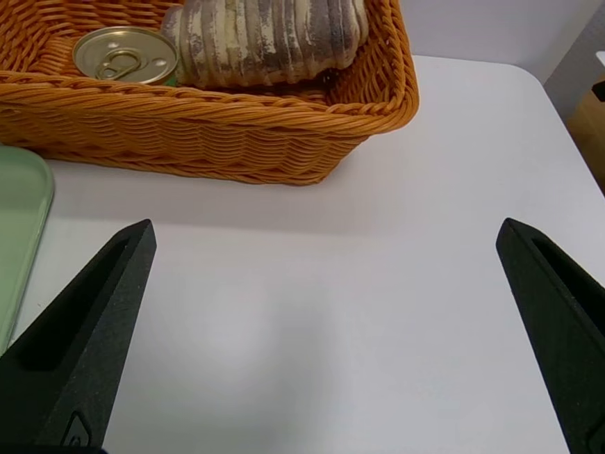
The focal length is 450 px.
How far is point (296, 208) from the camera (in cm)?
32.1
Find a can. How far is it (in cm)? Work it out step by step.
Pixel: (123, 55)
Edge pixels: (73, 48), (179, 59)
Size in pixels = sqrt((179 - 73)^2 + (59 - 48)^2) = 107 px
Physical size: about 6.9 cm
Depth = focal length * physical size / size in pixels = 450 * 6.9 / 107 = 29.0 cm
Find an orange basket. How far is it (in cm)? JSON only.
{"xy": [185, 131], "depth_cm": 26.0}
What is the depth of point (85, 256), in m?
0.275
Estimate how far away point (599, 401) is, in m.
0.082
